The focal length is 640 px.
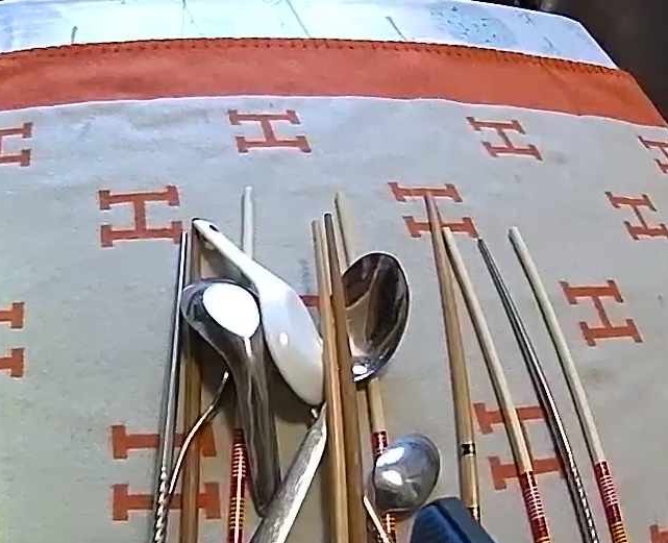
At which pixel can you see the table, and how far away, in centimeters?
(659,117), 54.3 centimeters

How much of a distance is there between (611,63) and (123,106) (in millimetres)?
485

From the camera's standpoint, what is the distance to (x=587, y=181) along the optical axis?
0.450m

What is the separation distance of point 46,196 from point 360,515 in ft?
0.816

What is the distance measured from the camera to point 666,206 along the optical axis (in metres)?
0.457

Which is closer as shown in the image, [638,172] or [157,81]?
[157,81]

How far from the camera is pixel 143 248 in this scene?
13.17 inches

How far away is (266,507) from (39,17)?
0.443 metres

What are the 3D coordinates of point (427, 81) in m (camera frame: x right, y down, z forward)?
(0.079, -0.145, 0.484)

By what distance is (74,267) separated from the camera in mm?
319

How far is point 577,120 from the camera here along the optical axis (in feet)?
1.637

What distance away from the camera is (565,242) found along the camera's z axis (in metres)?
0.404

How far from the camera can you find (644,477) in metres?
0.309

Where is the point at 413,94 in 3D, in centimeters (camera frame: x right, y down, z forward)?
(6.4, -13.0, 46.9)

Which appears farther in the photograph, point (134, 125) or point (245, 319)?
point (134, 125)

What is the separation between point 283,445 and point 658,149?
0.426 meters

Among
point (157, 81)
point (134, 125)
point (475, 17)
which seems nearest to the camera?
point (134, 125)

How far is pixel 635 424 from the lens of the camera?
329 mm
